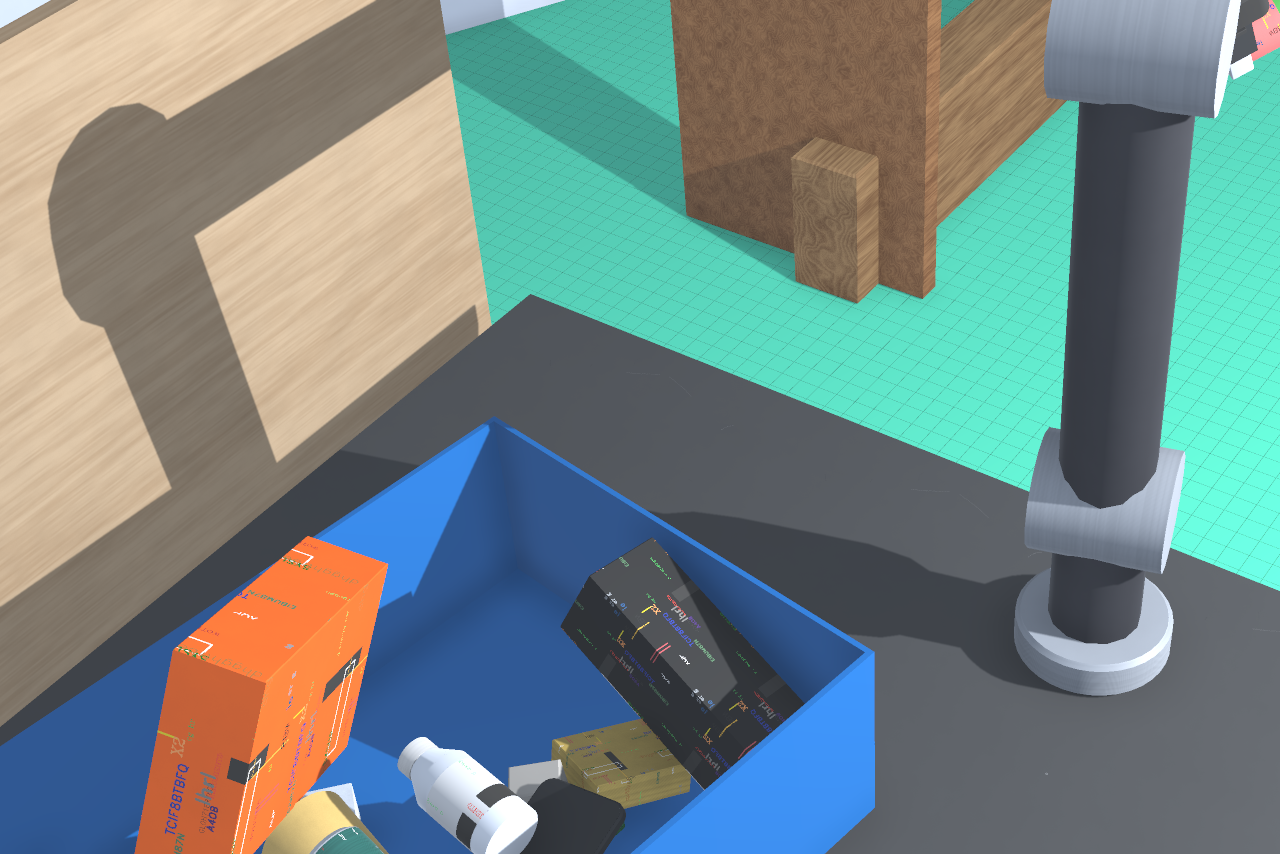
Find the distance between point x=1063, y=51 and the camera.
1.19 metres
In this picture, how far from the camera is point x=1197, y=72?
1.17 metres
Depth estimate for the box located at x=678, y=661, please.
1.44 metres
